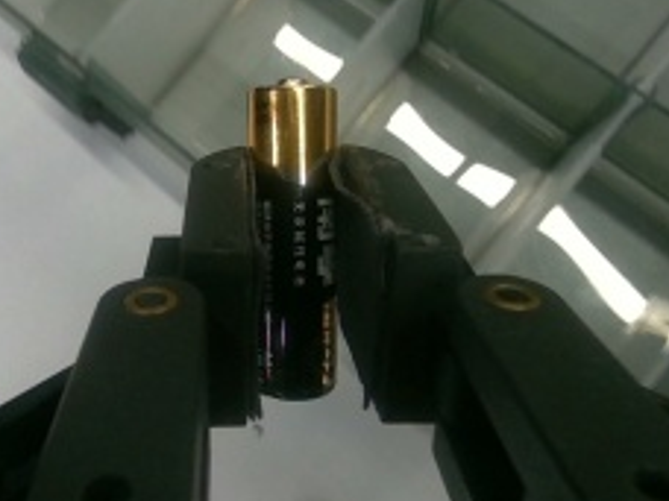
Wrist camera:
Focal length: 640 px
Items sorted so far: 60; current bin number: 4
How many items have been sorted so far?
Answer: 60 items
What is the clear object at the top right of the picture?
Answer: A clear plastic compartment box
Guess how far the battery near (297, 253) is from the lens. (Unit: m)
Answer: 0.090 metres
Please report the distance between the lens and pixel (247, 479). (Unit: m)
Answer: 0.164 metres
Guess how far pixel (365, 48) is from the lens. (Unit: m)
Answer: 0.131 metres
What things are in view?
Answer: A battery, a black gripper, a clear divided container and a white surface
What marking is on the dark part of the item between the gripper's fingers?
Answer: Small, light-coloured lettering
